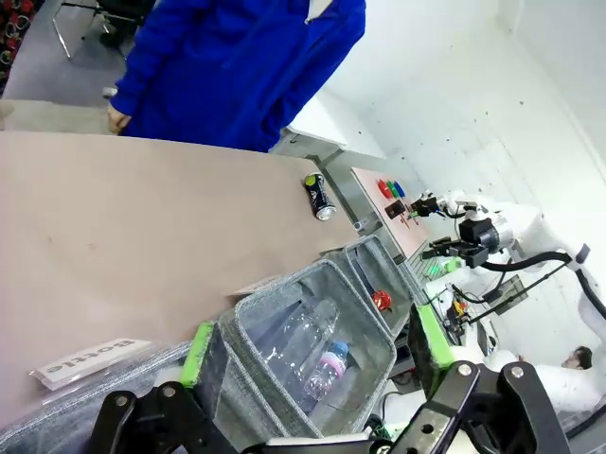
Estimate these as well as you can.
What margin of depth does the spot at [576, 148] have over the silver can @ [319, 196]?
[A] 3.03 m
[B] 1.43 m
[C] 6.39 m
Answer:
[B]
What margin of depth does the spot at [54, 40] have over the spot at [200, 163]?
[A] 0.87 m
[B] 0.43 m
[C] 0.22 m
Answer:
[A]
What margin of depth does the spot at [451, 155] have over the spot at [298, 416]?
[A] 4.25 m
[B] 2.71 m
[C] 10.43 m
[D] 6.65 m
Answer:
[B]
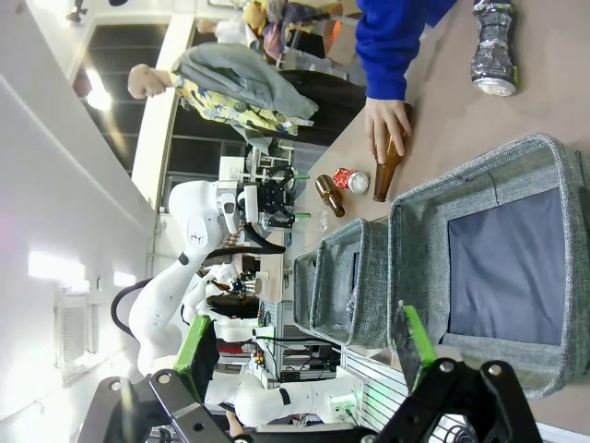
What margin of depth does the basket @ [418, 241] have over the silver can @ [494, 46]?
[A] 0.36 m
[B] 0.17 m
[C] 0.75 m
Answer:
[B]
